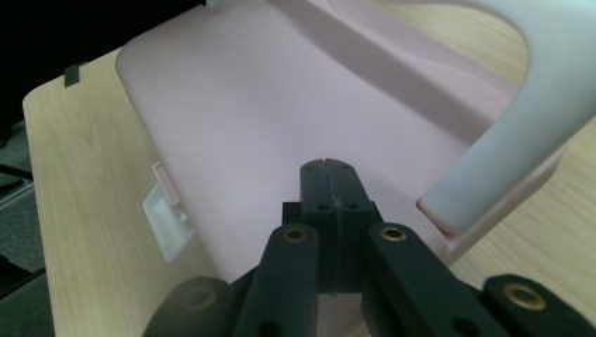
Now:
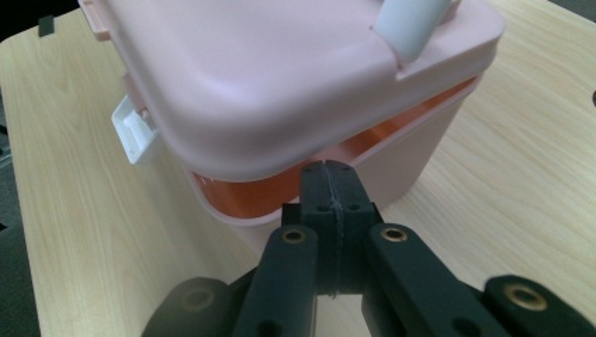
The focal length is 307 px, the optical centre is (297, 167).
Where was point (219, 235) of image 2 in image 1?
hidden
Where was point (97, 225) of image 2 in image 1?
[124, 293]
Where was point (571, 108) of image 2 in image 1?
out of view
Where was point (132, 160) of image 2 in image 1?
[167, 257]
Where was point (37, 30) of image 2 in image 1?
[63, 79]
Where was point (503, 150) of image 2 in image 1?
[553, 211]
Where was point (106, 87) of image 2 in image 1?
[130, 139]
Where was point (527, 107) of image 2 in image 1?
[574, 160]
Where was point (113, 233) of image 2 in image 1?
[140, 303]
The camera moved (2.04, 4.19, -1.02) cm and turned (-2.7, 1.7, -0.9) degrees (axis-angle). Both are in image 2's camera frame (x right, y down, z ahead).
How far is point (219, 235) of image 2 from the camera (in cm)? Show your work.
Same point in image 1: hidden, so can't triangulate
Depth: about 25.5 cm
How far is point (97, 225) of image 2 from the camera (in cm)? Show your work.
Same point in image 1: (124, 293)
Lens distortion: small
With the camera's turn undone = (124, 293) rotated by (2.7, -1.7, 0.9) degrees = (113, 276)
Disparity in y = 276 - 225 = 51 px
Pixels from centre = 276 - 167 = 109 px
Depth = (focal length * move down - pixels from centre * move ahead) / disparity = (307 * 4.19 - 109 * (-1.02)) / 51 = (1286.33 - (-111.18)) / 51 = 1397.51 / 51 = 27.4 cm
